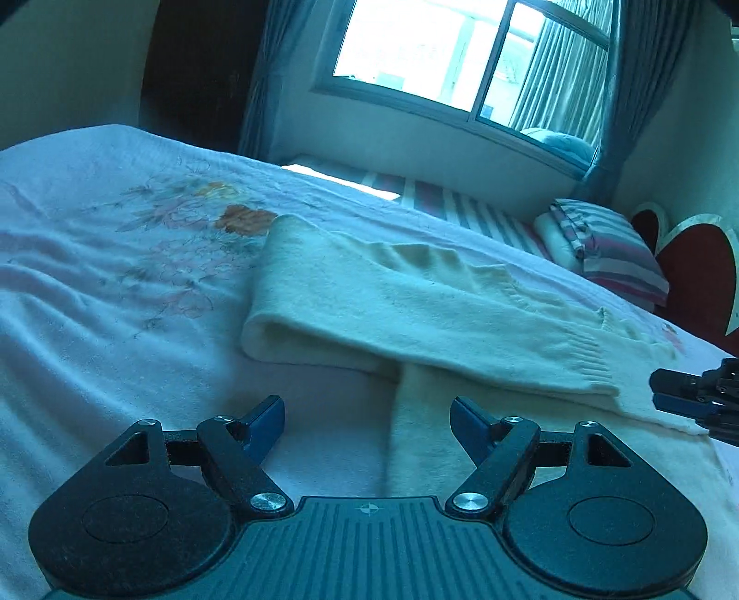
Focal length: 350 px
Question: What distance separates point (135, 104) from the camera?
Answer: I'd estimate 1587 mm.

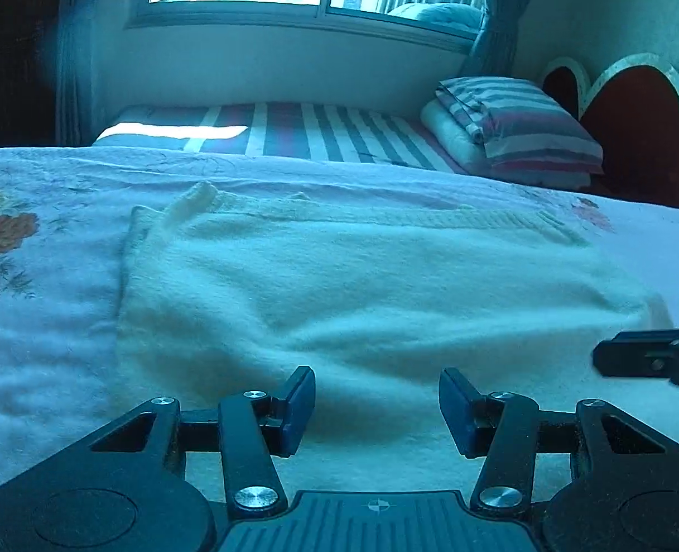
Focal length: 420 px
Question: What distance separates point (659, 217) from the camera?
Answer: I'd estimate 523 mm.

